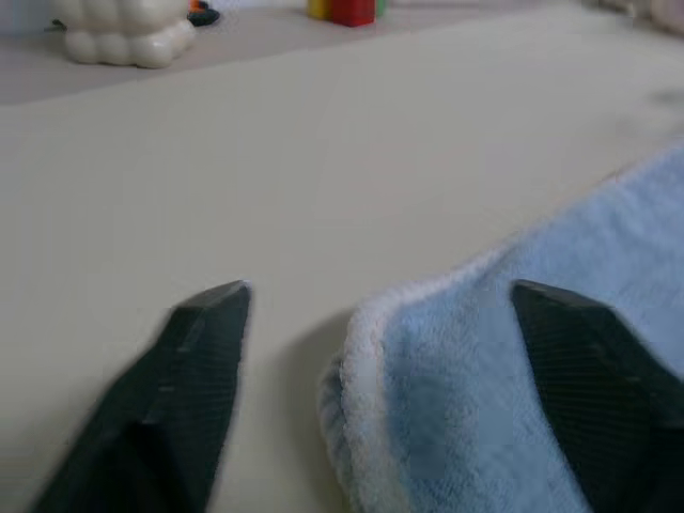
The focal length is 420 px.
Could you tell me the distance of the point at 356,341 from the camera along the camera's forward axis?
123 mm

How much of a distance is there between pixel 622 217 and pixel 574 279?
0.185 ft

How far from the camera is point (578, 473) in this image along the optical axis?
0.07m

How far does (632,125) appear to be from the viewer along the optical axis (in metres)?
0.29

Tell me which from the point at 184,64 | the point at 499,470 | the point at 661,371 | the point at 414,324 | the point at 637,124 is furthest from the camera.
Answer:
the point at 184,64

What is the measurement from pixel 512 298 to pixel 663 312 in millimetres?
82

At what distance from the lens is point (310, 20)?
1.654 feet

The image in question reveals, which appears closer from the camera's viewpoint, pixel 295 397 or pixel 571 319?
pixel 571 319

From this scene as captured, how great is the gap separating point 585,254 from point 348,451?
0.399 ft

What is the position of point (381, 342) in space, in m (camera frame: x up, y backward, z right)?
(-0.025, -0.124, 0.012)

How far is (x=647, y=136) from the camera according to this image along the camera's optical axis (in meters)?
0.27

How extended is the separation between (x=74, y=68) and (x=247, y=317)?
0.36 meters

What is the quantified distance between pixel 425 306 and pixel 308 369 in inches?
1.70

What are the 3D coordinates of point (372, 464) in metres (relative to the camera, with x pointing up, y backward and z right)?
(-0.049, -0.099, 0.008)

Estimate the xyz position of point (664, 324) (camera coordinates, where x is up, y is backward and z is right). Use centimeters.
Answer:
(-2.2, -13.9, 10.9)

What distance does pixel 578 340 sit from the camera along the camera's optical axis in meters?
0.07

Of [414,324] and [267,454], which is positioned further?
[414,324]

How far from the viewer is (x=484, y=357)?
0.403ft

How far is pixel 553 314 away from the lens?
8.4cm

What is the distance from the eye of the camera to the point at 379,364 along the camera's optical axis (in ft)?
0.39

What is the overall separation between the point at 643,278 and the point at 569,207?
0.05 m

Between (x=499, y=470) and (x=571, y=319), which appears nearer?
(x=571, y=319)

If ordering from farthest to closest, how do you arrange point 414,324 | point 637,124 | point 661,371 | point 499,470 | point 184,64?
point 184,64 > point 637,124 > point 414,324 > point 499,470 > point 661,371
